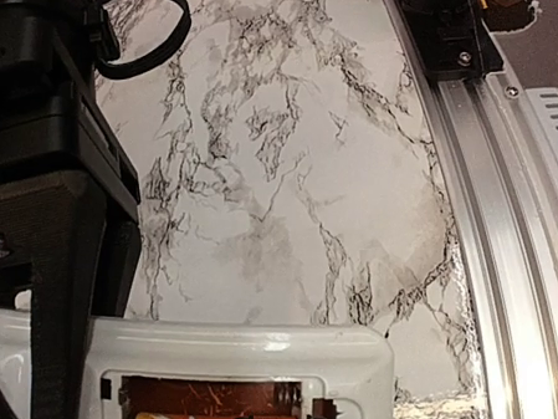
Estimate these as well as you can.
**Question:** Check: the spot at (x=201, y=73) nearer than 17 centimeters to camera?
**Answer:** no

